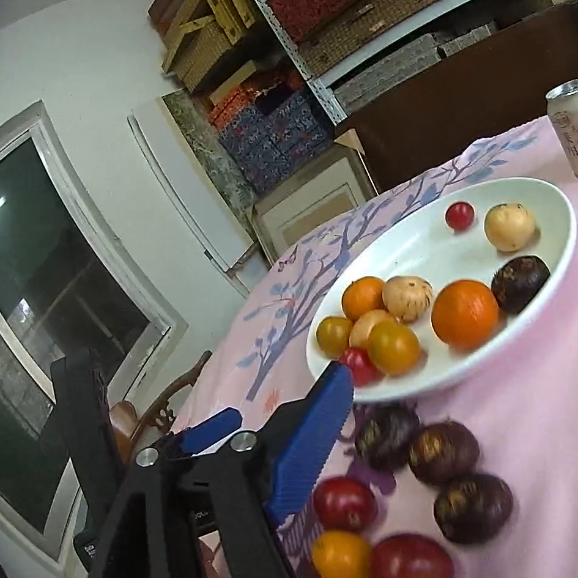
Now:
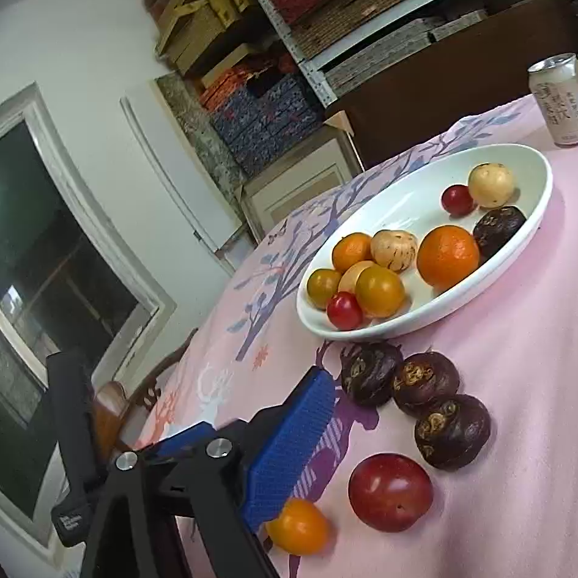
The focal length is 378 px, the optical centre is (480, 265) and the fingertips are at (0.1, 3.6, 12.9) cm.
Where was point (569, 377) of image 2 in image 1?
out of view
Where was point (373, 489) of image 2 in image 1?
[394, 571]
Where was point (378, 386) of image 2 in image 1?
[394, 453]
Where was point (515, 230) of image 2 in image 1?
[538, 286]
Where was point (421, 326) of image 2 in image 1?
[438, 390]
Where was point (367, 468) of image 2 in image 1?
[386, 550]
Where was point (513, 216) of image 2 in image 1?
[535, 269]
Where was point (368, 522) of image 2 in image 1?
out of view
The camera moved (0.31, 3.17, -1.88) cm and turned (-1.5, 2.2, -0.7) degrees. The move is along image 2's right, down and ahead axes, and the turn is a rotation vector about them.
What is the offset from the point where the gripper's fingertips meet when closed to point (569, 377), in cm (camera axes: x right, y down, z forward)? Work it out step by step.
Match in image 1: out of view, so can't triangulate
Depth ≈ 18.3 cm
Right of the camera ≈ 4.5 cm
Down from the camera ≈ 5.7 cm
From the fingertips = (right, down, depth) - fingertips = (4.5, 5.7, 18.3) - (0.1, 3.6, 12.9) = (4.4, 2.1, 5.4) cm
Is that point where the fingertips would close? no
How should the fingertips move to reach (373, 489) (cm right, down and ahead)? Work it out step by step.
Match in image 1: (394, 571)
Lens distortion: too large to triangulate
Depth ≈ 14.3 cm
Right of the camera ≈ -4.8 cm
Down from the camera ≈ 10.1 cm
From the fingertips = (right, down, depth) - fingertips = (-4.8, 10.1, 14.3) - (0.1, 3.6, 12.9) = (-4.9, 6.5, 1.4) cm
Is that point where the fingertips would close? no
